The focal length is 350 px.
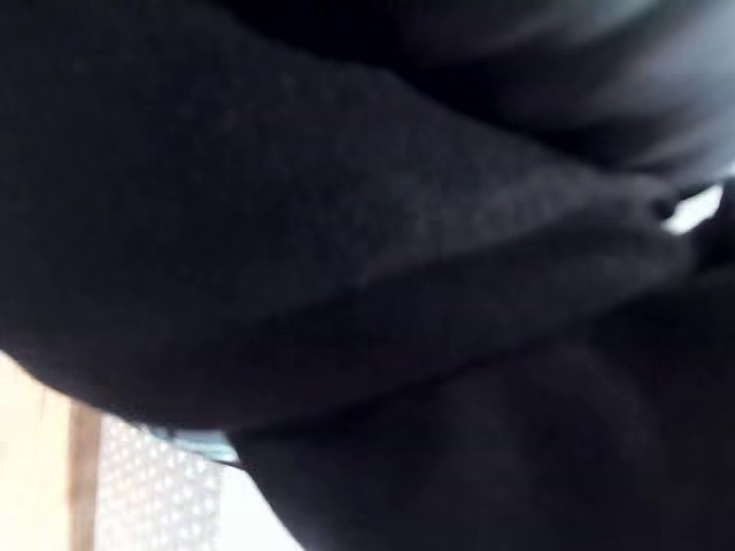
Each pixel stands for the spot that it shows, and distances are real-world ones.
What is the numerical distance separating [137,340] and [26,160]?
0.029 meters

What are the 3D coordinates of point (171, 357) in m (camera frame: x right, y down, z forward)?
(-0.034, 0.012, 0.057)

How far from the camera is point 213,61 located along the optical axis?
0.051 metres

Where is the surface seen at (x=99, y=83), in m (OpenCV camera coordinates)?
(-0.038, -0.028, 0.048)

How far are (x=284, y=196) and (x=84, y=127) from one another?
0.092 ft

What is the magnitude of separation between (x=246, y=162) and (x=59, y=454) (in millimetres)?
235

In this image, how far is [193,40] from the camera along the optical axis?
0.162 ft

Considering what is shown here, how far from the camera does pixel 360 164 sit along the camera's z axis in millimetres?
58

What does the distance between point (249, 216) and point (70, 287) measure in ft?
0.100

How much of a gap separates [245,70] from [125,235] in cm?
3.1

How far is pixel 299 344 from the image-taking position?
2.28 inches

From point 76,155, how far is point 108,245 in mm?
13

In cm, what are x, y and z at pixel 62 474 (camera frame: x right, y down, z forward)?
(-17.4, 10.4, 19.0)

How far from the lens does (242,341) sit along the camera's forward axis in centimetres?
5.6

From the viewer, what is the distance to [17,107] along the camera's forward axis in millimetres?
40

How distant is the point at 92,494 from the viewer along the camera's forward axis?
19.6 cm

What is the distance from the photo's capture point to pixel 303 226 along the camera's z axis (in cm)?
5.6

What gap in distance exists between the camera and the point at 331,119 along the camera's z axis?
0.056 meters
